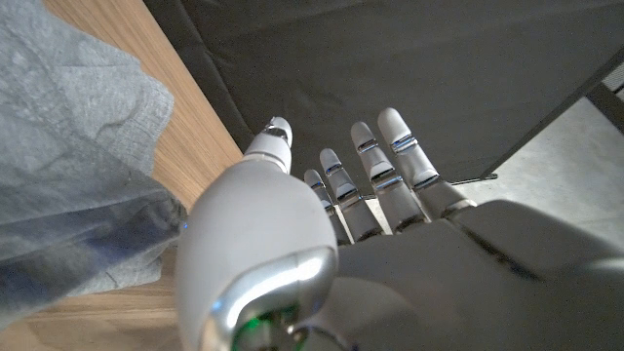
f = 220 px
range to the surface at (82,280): 6in
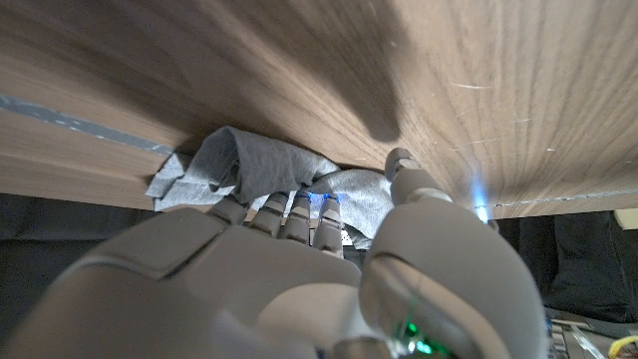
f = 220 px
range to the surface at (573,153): 7in
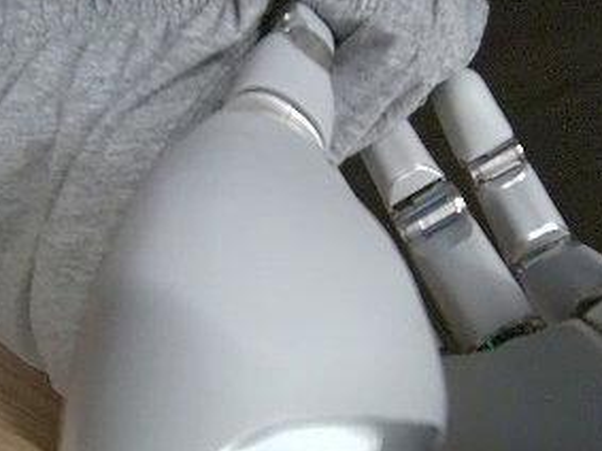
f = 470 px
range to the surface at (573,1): 14in
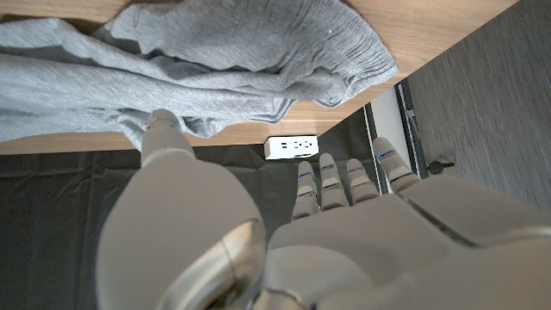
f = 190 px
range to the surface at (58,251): 16in
